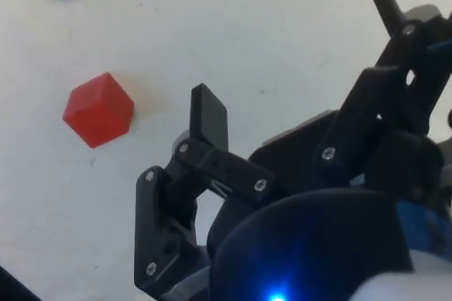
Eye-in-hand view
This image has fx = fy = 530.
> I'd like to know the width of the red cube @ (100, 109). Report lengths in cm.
Roughly 6.8 cm.
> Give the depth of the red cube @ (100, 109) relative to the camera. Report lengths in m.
About 0.536 m.
